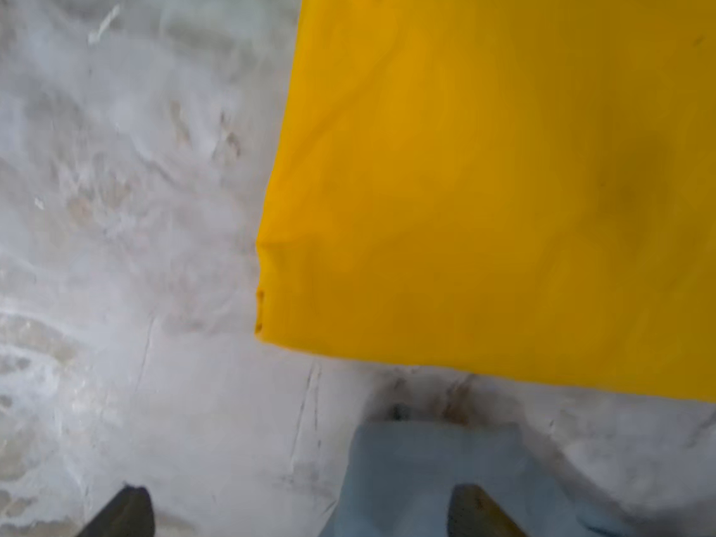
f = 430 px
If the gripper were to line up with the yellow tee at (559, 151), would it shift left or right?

Right.

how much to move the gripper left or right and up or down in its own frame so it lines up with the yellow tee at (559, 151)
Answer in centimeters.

10.5 centimeters to the right / 4.8 centimeters up.

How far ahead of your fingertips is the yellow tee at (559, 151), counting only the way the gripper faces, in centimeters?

11.6 centimeters.

